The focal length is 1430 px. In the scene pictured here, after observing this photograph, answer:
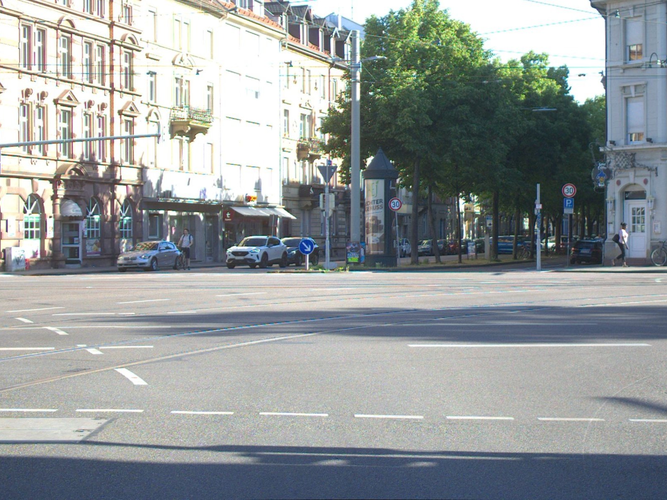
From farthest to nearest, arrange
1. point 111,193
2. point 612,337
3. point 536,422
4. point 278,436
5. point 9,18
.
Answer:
1. point 111,193
2. point 9,18
3. point 612,337
4. point 536,422
5. point 278,436

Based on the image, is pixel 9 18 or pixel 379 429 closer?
pixel 379 429

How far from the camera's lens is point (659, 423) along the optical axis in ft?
35.7

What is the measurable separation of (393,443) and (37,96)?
57.8m

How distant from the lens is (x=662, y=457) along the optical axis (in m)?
9.27

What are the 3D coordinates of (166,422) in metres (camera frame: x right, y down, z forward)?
(-1.22, 1.26, 10.51)

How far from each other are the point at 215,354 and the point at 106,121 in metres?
57.6

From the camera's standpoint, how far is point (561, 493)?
8009mm

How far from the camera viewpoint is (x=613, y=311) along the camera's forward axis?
23.3m

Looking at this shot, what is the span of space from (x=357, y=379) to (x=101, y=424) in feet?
12.2

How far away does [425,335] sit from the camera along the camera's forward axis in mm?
18467

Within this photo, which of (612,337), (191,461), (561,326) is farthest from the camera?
(561,326)

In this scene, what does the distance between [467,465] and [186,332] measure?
10311 mm

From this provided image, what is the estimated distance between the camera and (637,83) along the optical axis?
5865 centimetres

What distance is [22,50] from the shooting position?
63629mm

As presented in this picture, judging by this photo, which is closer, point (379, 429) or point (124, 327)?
point (379, 429)

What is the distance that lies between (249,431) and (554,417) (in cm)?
254

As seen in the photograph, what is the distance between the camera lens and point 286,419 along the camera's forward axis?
10681 millimetres

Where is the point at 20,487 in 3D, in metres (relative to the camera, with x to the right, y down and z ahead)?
(-1.71, 1.29, 7.86)

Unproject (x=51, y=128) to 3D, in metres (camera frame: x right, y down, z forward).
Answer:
(-13.17, -5.62, 66.85)

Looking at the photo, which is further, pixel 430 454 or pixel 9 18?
pixel 9 18

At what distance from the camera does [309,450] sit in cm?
934

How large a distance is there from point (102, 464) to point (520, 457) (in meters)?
2.68
